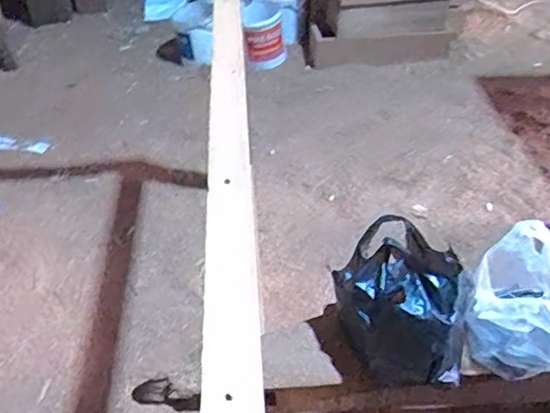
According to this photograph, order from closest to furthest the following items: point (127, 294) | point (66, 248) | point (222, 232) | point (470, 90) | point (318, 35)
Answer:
point (222, 232) → point (127, 294) → point (66, 248) → point (470, 90) → point (318, 35)

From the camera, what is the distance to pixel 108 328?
1.33 meters

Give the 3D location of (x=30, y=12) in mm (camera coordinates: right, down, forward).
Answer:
(-1048, -832, 2438)

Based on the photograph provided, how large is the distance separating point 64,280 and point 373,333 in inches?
37.22

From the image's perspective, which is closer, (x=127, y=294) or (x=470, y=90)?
(x=127, y=294)

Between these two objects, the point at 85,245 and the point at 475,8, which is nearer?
the point at 85,245

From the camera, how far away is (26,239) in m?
1.57

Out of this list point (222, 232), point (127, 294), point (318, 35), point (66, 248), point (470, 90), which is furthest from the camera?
point (318, 35)

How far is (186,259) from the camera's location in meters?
1.42

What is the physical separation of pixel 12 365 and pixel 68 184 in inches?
27.26

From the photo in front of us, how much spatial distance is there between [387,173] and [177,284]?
0.68 m

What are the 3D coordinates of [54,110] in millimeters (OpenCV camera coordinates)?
(-829, -361, 2137)

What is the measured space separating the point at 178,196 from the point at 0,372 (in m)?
0.67

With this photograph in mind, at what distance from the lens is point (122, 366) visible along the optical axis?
1.24 meters

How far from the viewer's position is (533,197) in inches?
56.06

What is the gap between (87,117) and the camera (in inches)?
83.06

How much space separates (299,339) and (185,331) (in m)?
0.48

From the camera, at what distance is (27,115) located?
212.1 cm

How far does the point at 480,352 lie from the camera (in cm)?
77.3

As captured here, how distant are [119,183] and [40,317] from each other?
1.806ft

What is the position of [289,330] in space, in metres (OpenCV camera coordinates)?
(0.023, 0.189, 0.871)

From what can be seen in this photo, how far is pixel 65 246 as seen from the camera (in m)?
1.55
